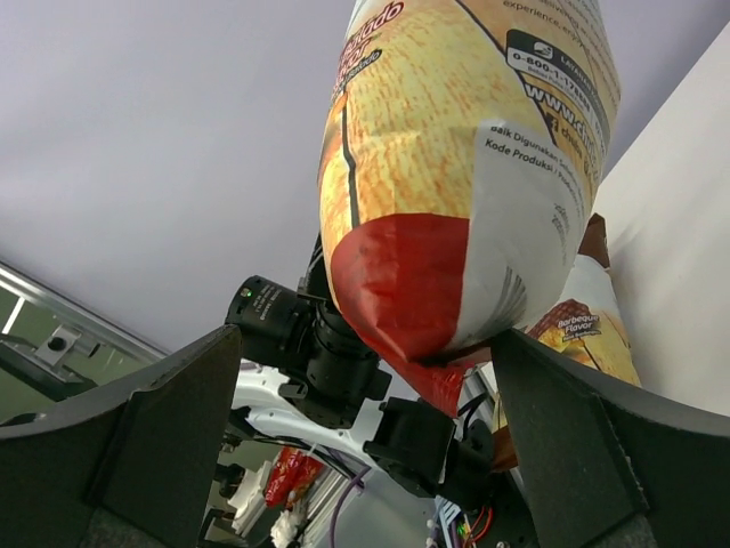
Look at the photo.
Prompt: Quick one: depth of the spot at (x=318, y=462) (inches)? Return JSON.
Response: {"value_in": 40.6}

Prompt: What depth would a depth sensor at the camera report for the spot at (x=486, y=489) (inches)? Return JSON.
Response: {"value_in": 18.5}

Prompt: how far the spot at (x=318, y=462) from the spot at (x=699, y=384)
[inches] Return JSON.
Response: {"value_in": 33.4}

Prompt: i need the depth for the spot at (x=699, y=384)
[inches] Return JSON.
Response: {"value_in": 14.1}

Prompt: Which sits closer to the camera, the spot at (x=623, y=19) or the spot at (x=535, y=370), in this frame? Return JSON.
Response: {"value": "spot at (x=535, y=370)"}

